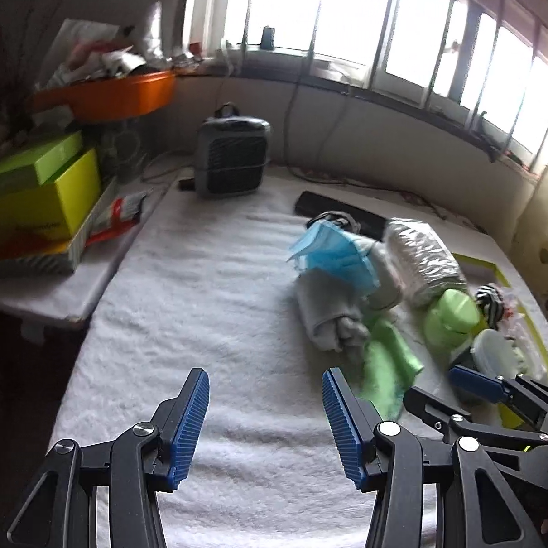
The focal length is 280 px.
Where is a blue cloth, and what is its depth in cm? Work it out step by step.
Location: (323, 247)
Edge pixels: (303, 234), (366, 295)
Size in pixels = √((366 - 303)² + (295 - 234)²) = 88 px
Physical size ≈ 8.6 cm
Distance = focal length · physical size / size in pixels = 280 · 8.6 / 88 = 27.4 cm
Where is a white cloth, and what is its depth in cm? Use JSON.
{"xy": [268, 507], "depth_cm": 16.5}
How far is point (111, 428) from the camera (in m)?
0.18
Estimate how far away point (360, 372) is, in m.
0.25
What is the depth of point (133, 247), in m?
0.33
